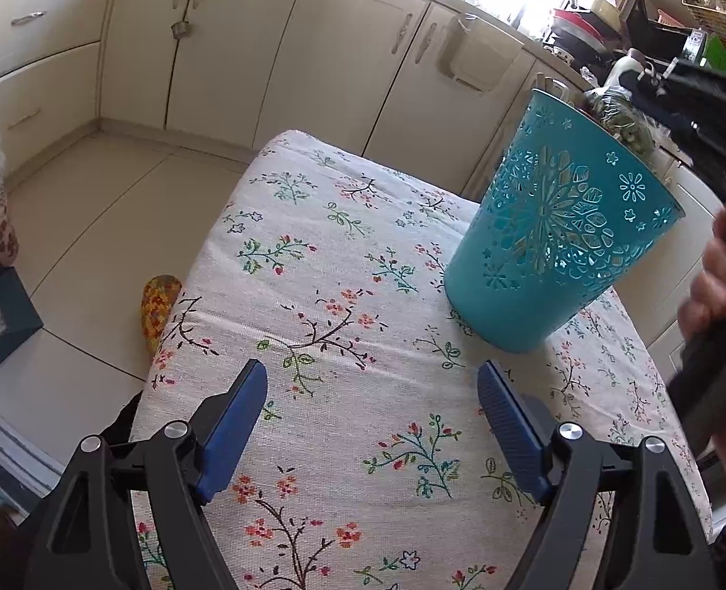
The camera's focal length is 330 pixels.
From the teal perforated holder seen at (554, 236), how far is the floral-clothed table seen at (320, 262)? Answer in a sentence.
The floral-clothed table seen at (320, 262) lies at a distance from the teal perforated holder seen at (554, 236) of about 14.4 centimetres.
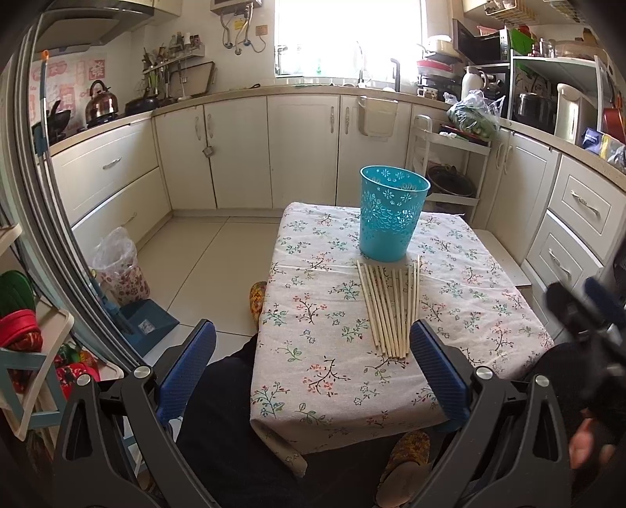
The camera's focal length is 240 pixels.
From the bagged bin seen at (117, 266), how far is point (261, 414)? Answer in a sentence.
Point (261, 414) lies at a distance from the bagged bin seen at (117, 266) of about 86.7 centimetres.
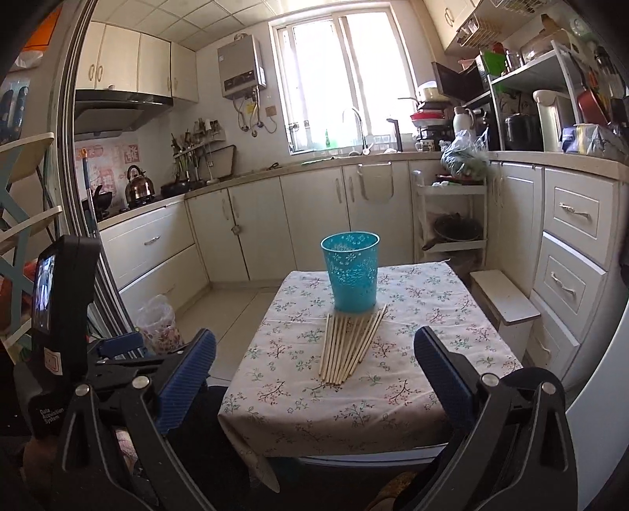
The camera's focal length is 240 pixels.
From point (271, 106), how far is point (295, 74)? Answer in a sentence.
Point (295, 74) lies at a distance from point (271, 106) of about 35.6 centimetres.
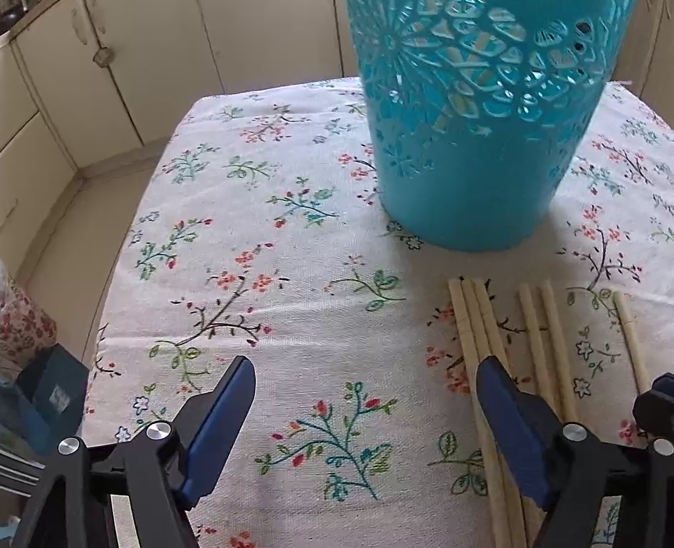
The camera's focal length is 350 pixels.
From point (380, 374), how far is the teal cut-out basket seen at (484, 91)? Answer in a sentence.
The teal cut-out basket seen at (484, 91) lies at a distance from point (380, 374) of about 11.0 centimetres.
